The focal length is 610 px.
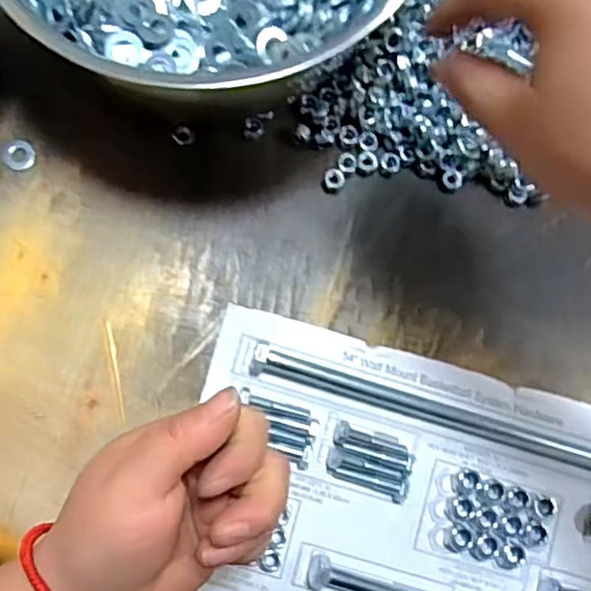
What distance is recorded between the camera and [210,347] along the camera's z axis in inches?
14.94

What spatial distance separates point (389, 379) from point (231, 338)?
0.104m

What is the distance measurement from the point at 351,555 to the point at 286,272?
0.593 feet

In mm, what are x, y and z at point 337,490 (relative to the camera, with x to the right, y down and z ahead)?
(26, 122, 370)

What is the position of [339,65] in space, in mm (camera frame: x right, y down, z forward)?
(25, -145, 436)

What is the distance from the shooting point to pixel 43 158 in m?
0.392

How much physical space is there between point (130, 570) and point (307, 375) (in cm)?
18.6

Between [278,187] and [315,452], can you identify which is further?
[278,187]

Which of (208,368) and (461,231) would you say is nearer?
(208,368)

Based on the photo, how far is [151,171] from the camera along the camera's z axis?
1.311 feet

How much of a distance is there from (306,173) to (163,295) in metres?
0.124

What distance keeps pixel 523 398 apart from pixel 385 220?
0.478 ft

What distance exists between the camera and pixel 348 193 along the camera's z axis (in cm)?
42.5

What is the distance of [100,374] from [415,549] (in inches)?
8.80

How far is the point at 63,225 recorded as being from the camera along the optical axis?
0.382 metres

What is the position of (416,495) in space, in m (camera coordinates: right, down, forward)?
(0.075, 0.126, 0.377)

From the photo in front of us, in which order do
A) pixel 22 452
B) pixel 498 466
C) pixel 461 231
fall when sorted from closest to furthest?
1. pixel 22 452
2. pixel 498 466
3. pixel 461 231

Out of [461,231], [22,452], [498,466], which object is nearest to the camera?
[22,452]

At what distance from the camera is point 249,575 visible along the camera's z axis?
0.344 m

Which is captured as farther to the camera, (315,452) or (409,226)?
(409,226)

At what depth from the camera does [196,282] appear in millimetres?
391

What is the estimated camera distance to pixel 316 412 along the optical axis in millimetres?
380

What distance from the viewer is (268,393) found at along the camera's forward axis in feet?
1.227
